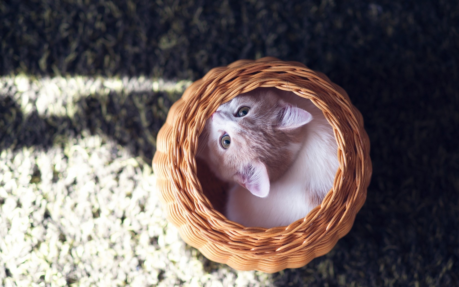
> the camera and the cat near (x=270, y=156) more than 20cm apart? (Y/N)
Y
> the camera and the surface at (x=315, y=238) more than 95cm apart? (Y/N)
N
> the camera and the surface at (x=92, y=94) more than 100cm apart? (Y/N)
N
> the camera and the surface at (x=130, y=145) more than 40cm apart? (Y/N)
Y
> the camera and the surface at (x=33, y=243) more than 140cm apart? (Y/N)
N
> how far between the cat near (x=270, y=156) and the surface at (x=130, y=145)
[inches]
Approximately 9.6in.
